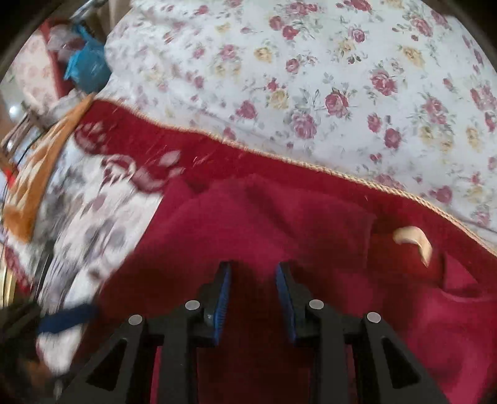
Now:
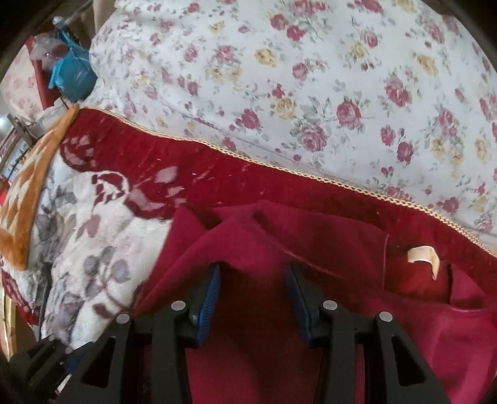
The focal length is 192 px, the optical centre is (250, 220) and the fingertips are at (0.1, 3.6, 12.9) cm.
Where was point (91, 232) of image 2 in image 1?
[96, 208]
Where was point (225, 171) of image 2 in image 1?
[223, 156]
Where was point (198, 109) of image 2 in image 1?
[203, 101]
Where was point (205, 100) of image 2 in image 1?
[209, 93]
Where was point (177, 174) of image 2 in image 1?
[180, 158]
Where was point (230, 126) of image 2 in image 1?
[231, 116]
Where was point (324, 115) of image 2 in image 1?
[313, 105]
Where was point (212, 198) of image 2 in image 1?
[208, 178]
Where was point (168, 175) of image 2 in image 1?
[172, 158]
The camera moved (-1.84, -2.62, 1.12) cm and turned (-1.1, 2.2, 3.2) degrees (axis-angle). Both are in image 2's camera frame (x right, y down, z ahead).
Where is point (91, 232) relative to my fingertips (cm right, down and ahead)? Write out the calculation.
In image 1: (96, 208)
Lens distortion: too large to triangulate
Depth by eye ≈ 20.2 cm
Right of the camera ≈ -22.4 cm
Down from the camera ≈ 1.7 cm
From the fingertips = (right, down, depth) - fingertips = (-22.4, 1.7, 20.2) - (0.1, 3.6, 12.9) = (-22.5, -1.9, 7.3) cm
Is that point where the fingertips would close? no
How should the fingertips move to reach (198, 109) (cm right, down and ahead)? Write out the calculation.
In image 1: (203, 101)
Lens distortion: too large to triangulate
Depth by eye ≈ 22.2 cm
Right of the camera ≈ -7.0 cm
Down from the camera ≈ -15.1 cm
From the fingertips = (right, down, depth) - fingertips = (-7.0, -15.1, 22.2) - (0.1, 3.6, 12.9) = (-7.1, -18.7, 9.3) cm
Is that point where the fingertips would close? no
